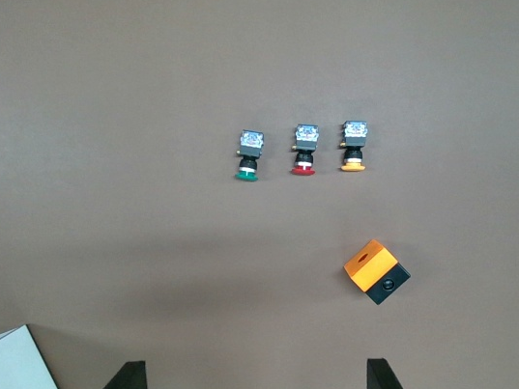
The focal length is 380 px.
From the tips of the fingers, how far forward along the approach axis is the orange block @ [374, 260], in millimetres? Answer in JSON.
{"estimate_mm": 417}
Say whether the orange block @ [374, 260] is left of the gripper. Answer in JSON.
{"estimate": false}
